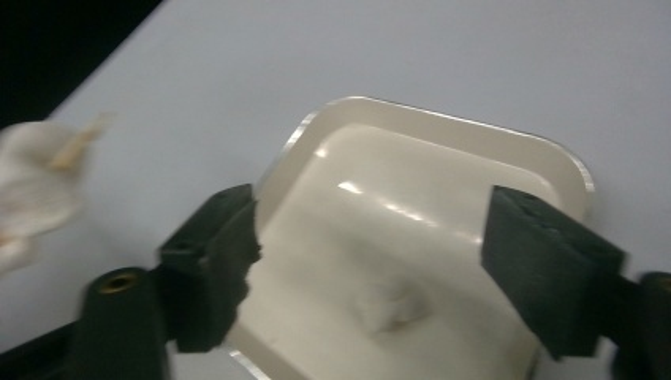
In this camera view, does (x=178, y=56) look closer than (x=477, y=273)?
No

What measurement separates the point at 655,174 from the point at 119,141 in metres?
0.379

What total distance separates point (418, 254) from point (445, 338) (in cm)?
3.9

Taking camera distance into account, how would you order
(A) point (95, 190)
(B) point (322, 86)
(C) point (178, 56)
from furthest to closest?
(C) point (178, 56)
(A) point (95, 190)
(B) point (322, 86)

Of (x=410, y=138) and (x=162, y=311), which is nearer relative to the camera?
(x=162, y=311)

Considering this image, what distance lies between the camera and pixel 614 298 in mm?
67

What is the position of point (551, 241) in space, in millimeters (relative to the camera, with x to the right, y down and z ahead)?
(48, 11, 75)

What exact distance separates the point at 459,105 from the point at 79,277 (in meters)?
0.282

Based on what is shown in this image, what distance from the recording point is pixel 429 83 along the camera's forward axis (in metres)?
0.222

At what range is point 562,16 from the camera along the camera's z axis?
21.2cm

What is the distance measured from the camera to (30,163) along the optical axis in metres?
0.078

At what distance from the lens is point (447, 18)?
248mm

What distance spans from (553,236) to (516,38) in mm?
188

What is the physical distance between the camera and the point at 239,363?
0.172m

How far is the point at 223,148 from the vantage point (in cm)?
26.0

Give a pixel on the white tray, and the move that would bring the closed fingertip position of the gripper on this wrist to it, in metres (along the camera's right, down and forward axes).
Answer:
(443, 159), offset (0.051, -0.023, 0.076)

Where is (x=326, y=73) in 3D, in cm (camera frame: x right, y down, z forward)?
(-0.6, -8.9, 26.2)

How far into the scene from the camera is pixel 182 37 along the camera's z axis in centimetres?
37.8
